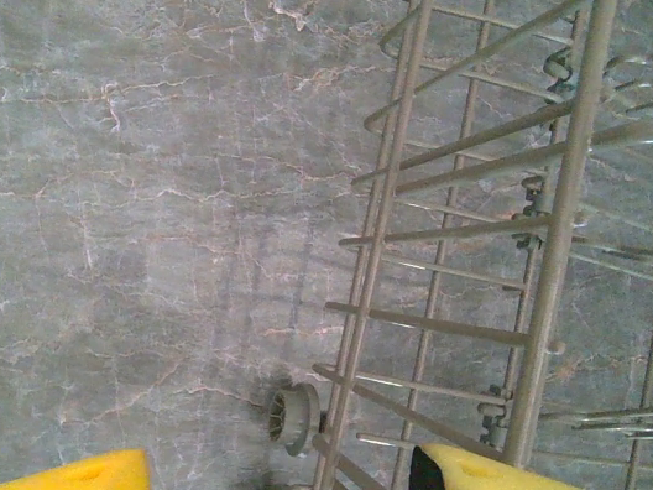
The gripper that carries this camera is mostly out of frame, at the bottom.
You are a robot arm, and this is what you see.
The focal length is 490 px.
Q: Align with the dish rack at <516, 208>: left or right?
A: right
